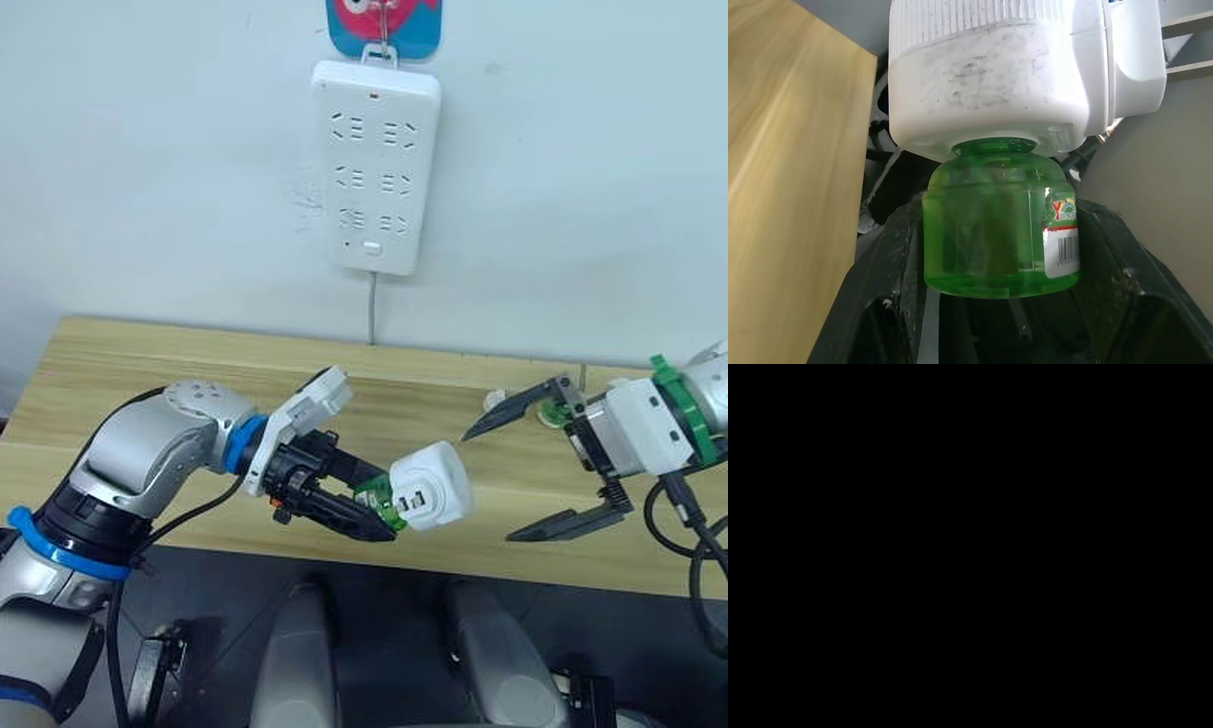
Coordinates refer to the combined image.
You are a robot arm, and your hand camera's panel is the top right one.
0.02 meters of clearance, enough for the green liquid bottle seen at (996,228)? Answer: no
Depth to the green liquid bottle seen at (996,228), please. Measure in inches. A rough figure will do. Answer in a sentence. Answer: Seen from the camera, the green liquid bottle seen at (996,228) lies at a depth of 3 inches.
